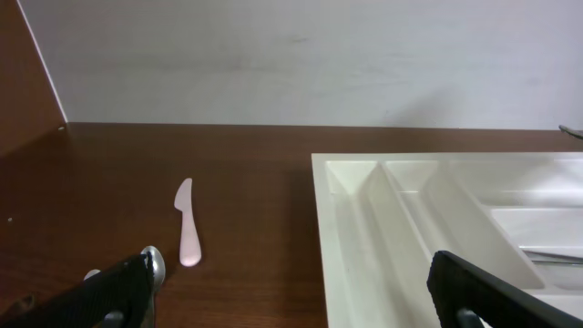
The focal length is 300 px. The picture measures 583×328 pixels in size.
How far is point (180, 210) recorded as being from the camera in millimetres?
385

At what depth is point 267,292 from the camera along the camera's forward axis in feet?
0.915

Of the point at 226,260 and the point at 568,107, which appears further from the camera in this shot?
the point at 568,107

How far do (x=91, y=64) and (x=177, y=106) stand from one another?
0.596 feet

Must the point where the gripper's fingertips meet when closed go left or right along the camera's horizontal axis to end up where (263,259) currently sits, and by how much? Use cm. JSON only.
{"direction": "left", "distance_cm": 3.0}

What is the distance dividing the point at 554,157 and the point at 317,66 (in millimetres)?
391

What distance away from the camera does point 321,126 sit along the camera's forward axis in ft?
2.033

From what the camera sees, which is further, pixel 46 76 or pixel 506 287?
pixel 46 76

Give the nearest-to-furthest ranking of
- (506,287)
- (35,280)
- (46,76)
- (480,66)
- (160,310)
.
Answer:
(506,287) < (160,310) < (35,280) < (480,66) < (46,76)

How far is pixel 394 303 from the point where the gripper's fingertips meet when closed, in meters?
0.226

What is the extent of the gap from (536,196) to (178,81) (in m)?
0.630

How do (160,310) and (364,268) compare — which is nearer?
(160,310)

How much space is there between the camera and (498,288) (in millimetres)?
67

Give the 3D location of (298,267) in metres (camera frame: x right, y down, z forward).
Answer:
(0.006, 0.106, 0.304)

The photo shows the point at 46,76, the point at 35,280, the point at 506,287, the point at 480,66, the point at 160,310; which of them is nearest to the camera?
the point at 506,287

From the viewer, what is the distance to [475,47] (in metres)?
0.532

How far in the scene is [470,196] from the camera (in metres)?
0.334

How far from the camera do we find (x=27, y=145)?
55.9 centimetres

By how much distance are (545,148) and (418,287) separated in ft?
1.431

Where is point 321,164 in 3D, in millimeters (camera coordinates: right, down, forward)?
(37, 0, 391)

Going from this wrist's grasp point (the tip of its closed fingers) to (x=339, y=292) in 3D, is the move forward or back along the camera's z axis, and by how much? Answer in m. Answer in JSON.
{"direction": "forward", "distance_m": 0.132}

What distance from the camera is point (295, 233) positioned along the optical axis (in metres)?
0.347

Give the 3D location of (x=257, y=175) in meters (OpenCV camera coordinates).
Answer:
(-0.055, 0.016, 0.459)

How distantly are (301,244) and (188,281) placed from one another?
0.406 feet

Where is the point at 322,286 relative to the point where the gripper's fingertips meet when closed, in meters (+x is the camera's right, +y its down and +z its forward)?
(0.029, 0.084, 0.189)

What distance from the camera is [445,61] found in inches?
21.46

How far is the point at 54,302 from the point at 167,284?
250 millimetres
